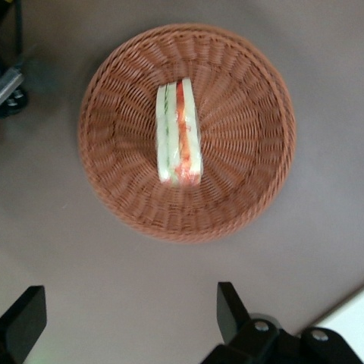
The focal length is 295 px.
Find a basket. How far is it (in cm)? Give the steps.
Location: (249, 98)
Edge pixels: (78, 133), (295, 133)
Apparent span = 295 - 78 = 217 px
True span ≈ 29.8 cm
Distance = focal length · true span / apparent span = 295 · 29.8 / 217 = 40.5 cm
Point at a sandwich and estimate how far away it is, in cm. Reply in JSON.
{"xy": [180, 134], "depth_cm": 36.8}
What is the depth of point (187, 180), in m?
0.36
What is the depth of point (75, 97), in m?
0.45
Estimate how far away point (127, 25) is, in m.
0.42
